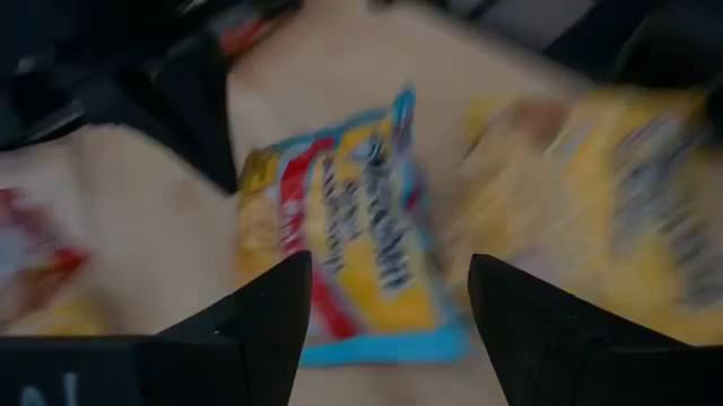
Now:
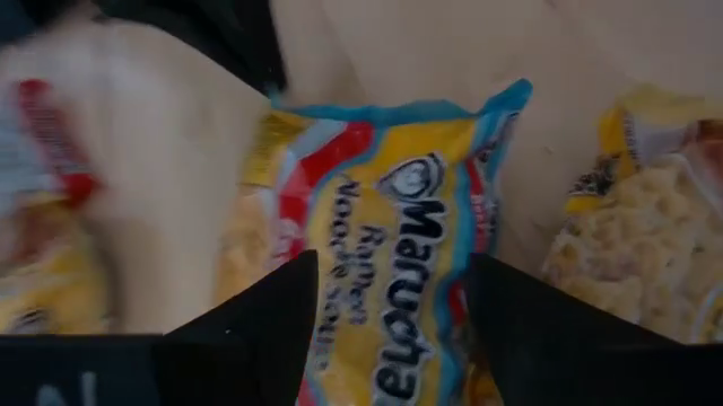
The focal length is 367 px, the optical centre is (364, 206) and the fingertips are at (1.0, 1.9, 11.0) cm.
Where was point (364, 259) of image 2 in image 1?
[349, 198]
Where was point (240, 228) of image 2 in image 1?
[253, 220]
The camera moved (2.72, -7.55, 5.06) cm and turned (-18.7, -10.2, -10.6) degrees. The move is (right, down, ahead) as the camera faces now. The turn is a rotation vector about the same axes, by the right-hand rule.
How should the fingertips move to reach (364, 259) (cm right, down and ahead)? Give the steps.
Same point in image 1: (349, 198)
Lens distortion: small
With the camera's turn undone = (349, 198) rotated by (18.7, 10.2, 10.6) degrees = (430, 76)
Shift in y = 76 − 259 = -183 px
Pixels from centre = 76 − 206 = -130 px
Depth = (focal length × move down − pixels from centre × move ahead) ÷ shift = (367 × (-7.55) − (-130) × 5.06) ÷ (-183) = (-2770.85 − (-657.8)) ÷ (-183) = -2113.05 ÷ (-183) = 11.5 cm
Right of the camera = (x − centre x) × depth ÷ focal length = (364 − 364) × 11.5 ÷ 367 = 0.0 cm
Down from the camera = (y − centre y) × depth ÷ focal length = (259 − 206) × 11.5 ÷ 367 = 1.7 cm
Offset = (right, down, depth) − fingertips = (0.0, 1.7, 11.5) − (1.0, 1.9, 11.0) = (-1.0, -0.2, 0.5) cm
Between the fingers? maybe
